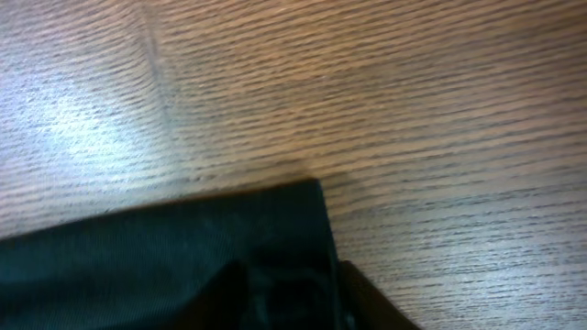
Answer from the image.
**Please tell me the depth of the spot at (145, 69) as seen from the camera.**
10.7 cm

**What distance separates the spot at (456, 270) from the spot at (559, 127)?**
6.1 cm

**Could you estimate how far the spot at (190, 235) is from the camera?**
11.6 cm

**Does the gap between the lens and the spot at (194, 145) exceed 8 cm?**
yep

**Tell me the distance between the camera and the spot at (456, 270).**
11.1 cm

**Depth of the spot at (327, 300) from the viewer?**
11.7 cm

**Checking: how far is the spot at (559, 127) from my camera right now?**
9.9 cm

